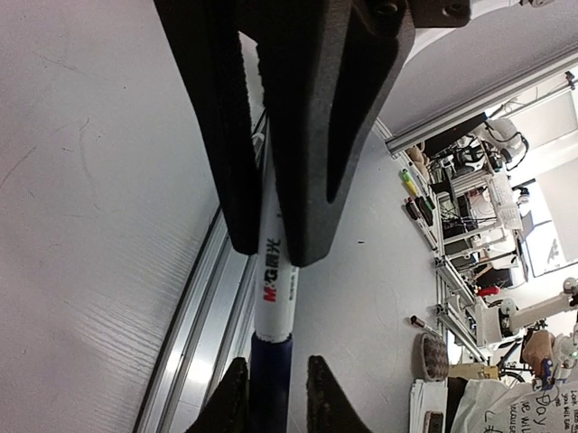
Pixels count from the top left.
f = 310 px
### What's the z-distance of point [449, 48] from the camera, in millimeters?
Roughly 477 millimeters.

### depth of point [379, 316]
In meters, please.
I'd say 0.409 meters.

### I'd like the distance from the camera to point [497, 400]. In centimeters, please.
58.8 centimeters, roughly.

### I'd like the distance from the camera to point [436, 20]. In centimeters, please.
Its depth is about 7.2 centimeters.

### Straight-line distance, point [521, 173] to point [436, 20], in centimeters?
My estimate is 456.3 centimeters.

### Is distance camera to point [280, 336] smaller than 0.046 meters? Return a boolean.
False

